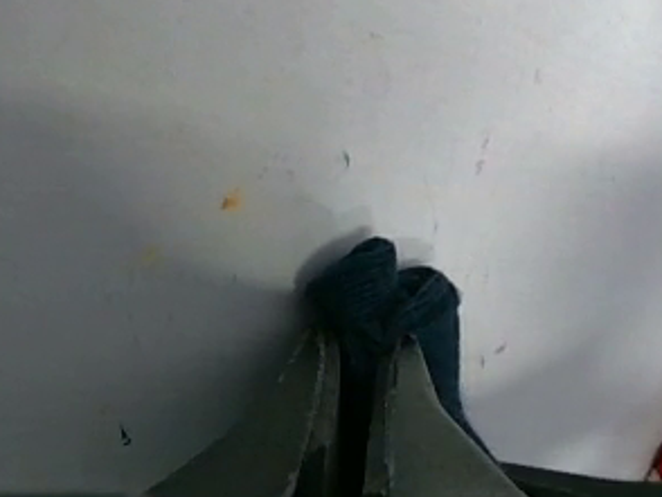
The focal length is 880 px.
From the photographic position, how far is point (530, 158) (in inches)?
7.02

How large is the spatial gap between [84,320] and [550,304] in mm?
125

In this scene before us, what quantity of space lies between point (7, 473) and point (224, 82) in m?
0.060

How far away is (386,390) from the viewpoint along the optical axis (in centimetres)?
11.2

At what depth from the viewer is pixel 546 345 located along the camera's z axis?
220 millimetres

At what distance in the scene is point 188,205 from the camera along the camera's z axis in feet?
0.407

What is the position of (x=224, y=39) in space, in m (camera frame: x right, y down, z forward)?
(-0.014, -0.027, 0.116)

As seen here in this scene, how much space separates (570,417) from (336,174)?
14.2 centimetres

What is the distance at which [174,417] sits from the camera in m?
0.140

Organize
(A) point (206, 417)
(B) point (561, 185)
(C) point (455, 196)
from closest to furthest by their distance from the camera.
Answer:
(A) point (206, 417)
(C) point (455, 196)
(B) point (561, 185)

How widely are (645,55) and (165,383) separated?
5.04 inches

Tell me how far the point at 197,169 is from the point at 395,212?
1.76 inches

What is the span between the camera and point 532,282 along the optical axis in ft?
0.657

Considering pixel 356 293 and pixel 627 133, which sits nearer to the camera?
pixel 356 293

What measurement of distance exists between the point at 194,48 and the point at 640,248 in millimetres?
160

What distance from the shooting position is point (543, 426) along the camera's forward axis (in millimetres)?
240

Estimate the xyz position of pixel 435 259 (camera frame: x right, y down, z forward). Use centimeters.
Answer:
(2.0, 0.2, 17.0)

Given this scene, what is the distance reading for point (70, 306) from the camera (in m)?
0.118

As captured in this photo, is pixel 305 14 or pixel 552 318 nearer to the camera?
pixel 305 14

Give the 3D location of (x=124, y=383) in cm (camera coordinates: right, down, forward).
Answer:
(-2.9, 1.9, 13.0)

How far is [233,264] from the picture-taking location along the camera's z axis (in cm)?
13.4

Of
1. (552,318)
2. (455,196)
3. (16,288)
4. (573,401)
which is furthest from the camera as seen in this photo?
(573,401)

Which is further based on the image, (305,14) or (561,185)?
(561,185)
